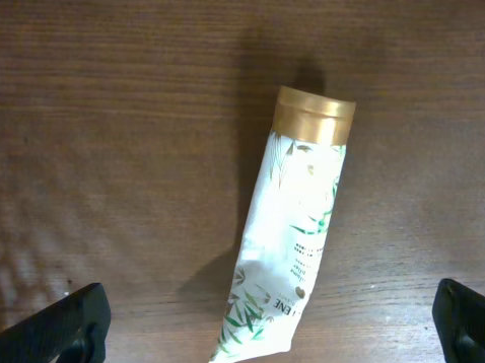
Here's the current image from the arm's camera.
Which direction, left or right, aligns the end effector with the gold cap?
Right.
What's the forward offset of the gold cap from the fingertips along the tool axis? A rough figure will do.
109 mm.
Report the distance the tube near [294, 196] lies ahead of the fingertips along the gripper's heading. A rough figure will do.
106 mm.
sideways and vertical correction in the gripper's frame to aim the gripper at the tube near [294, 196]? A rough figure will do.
13 mm to the right, 23 mm down.
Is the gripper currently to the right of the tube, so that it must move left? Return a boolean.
False
